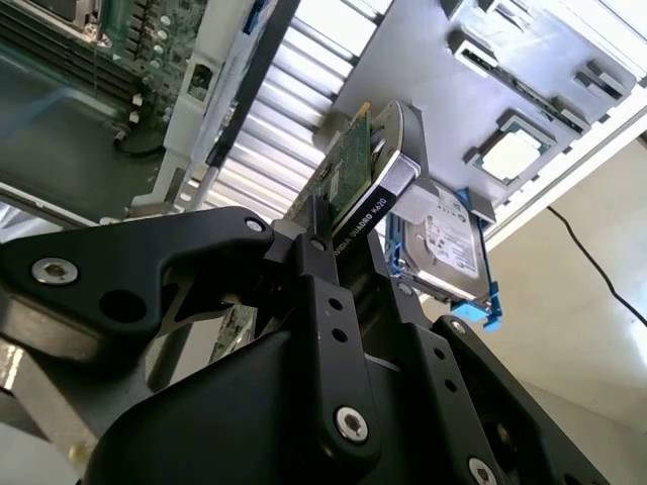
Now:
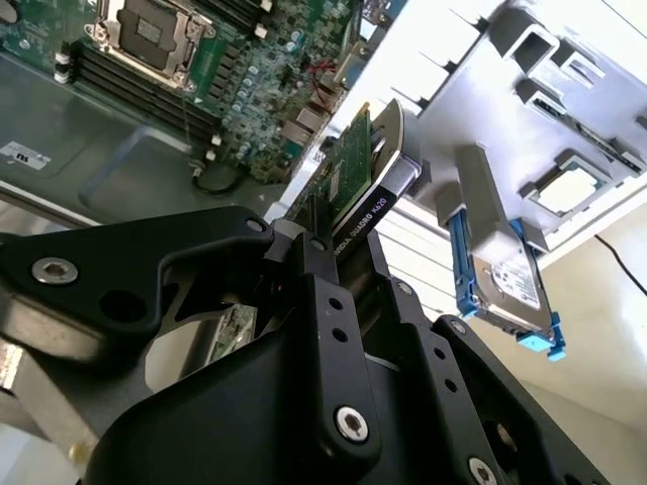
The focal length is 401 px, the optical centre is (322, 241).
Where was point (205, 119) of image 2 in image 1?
[124, 77]
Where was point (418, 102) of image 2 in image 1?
[349, 60]
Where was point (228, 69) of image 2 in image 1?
[142, 20]
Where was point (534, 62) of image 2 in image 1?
[456, 4]
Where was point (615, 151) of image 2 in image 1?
[554, 109]
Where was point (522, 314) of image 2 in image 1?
[455, 282]
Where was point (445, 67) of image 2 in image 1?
[373, 19]
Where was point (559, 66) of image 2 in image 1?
[485, 11]
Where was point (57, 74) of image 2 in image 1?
out of view
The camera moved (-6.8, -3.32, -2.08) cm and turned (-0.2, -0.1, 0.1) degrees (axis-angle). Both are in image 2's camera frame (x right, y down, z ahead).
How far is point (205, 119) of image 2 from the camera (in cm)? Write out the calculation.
Match in image 1: (124, 77)
Lens distortion: small
With the camera's turn undone = (124, 77) rotated by (0.2, 0.1, -0.1) degrees = (124, 76)
Shift in x = 124 - 205 = -81 px
Pixels from centre = 124 - 322 = -198 px
Depth = (focal length * move right - pixels from centre * move ahead) / shift = (401 * (-6.8) - (-198) * (-2.08)) / (-81) = (-2726.8 - 411.84) / (-81) = -3138.64 / (-81) = 38.7 cm
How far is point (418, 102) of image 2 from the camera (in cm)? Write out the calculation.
Match in image 1: (349, 60)
Lens distortion: small
With the camera's turn undone = (349, 60) rotated by (0.2, 0.1, -0.1) degrees = (349, 58)
Shift in x = 349 - 418 = -69 px
Pixels from centre = 349 - 322 = 27 px
Depth = (focal length * move right - pixels from centre * move ahead) / shift = (401 * (-6.8) - 27 * (-2.08)) / (-69) = (-2726.8 - (-56.16)) / (-69) = -2670.64 / (-69) = 38.7 cm
